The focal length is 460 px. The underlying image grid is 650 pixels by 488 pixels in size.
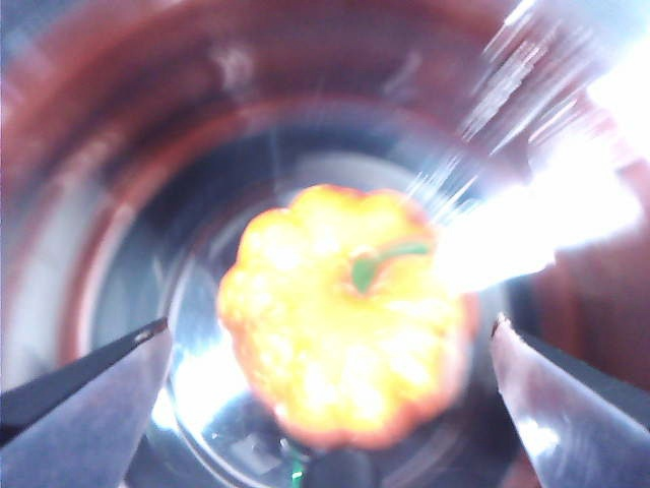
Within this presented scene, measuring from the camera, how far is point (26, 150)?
139 mm

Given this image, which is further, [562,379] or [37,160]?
[37,160]

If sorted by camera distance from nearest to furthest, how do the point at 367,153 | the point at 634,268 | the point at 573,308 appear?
the point at 634,268 → the point at 573,308 → the point at 367,153

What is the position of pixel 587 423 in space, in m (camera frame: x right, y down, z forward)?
(0.050, 0.036, 0.091)

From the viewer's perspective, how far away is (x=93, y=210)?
0.561 feet

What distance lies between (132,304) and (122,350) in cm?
8.8

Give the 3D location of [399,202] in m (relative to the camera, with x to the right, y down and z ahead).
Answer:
(0.020, -0.012, 0.138)

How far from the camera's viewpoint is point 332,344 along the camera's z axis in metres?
0.128

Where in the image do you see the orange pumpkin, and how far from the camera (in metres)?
(306, 276), 0.132 metres

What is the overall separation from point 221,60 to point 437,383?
0.133 metres

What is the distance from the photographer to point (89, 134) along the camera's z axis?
0.158 metres

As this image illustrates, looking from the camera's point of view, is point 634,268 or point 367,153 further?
point 367,153

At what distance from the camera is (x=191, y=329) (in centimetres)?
20.2

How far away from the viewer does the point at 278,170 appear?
8.55 inches

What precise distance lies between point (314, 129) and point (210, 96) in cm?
4.9

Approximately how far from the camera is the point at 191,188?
0.664 feet

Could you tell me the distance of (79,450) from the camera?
8.8cm

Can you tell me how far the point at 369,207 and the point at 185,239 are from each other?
0.105m
